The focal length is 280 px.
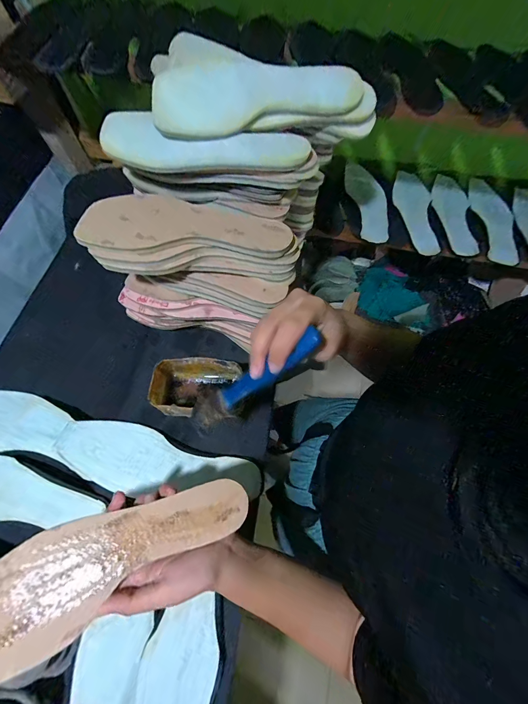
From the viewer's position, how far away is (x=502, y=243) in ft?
2.033

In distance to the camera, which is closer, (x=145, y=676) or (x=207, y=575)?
(x=207, y=575)

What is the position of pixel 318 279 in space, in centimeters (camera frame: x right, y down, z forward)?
(16.0, -21.0, 81.8)

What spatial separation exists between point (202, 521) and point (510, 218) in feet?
2.865

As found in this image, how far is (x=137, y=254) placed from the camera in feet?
1.047

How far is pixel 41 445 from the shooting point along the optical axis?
40.1cm

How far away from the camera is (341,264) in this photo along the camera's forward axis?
86.0 centimetres

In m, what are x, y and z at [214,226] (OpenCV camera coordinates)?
(-0.058, -0.146, 0.326)

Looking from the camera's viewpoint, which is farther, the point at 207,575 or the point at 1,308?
the point at 1,308

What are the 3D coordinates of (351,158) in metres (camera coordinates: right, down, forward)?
(0.261, -0.575, 0.832)

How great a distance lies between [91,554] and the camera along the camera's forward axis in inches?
9.45

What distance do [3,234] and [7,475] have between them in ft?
1.857

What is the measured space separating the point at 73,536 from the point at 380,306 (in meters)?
0.830

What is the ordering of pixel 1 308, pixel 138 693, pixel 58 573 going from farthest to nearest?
1. pixel 1 308
2. pixel 138 693
3. pixel 58 573

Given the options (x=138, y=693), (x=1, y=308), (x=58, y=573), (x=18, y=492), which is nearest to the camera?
(x=58, y=573)

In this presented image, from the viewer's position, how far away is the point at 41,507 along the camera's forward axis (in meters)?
0.372

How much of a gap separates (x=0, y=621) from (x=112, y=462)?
18.3 centimetres

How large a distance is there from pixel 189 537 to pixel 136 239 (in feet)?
1.027

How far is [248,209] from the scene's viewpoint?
1.278ft

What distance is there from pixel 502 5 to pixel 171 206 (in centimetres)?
33.2

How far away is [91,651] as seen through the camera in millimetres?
313

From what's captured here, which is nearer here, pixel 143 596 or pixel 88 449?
pixel 143 596

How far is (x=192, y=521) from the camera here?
265 millimetres
